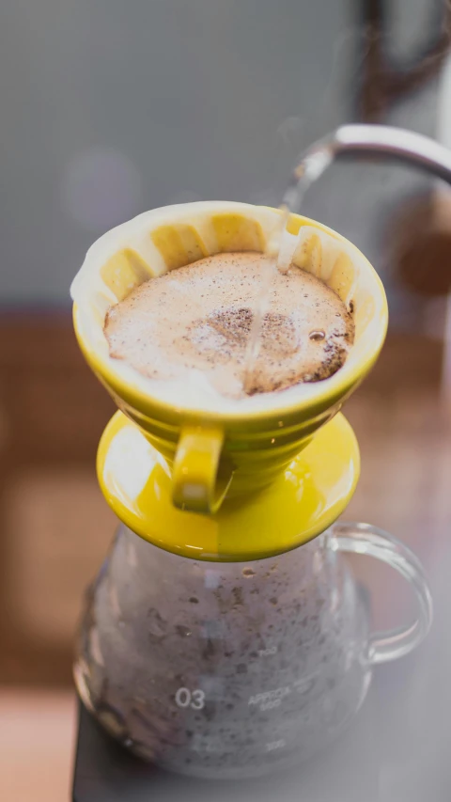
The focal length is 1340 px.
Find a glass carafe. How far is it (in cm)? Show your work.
Location: (236, 650)
Edges: (78, 681), (430, 613)
Size in pixels = √((430 - 78)² + (681 - 613)²) = 359 px
Physical size ≈ 15.0 cm
Depth = focal length × physical size / size in pixels = 1340 × 15.0 / 359 = 56.0 cm
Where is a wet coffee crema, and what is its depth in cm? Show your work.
Location: (223, 325)
Edges: (106, 322), (352, 329)
Size in pixels = √((352 - 106)² + (329 - 322)²) = 246 px
Physical size ≈ 9.2 cm
Depth = focal length × physical size / size in pixels = 1340 × 9.2 / 246 = 50.1 cm
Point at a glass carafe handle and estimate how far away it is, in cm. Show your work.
Location: (407, 569)
Edges: (365, 524), (412, 648)
Size in pixels = √((412 - 365)² + (648 - 524)²) = 133 px
Physical size ≈ 5.7 cm
Depth = focal length × physical size / size in pixels = 1340 × 5.7 / 133 = 57.4 cm
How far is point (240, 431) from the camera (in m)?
0.454
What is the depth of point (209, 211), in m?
0.520
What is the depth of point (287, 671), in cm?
55.5
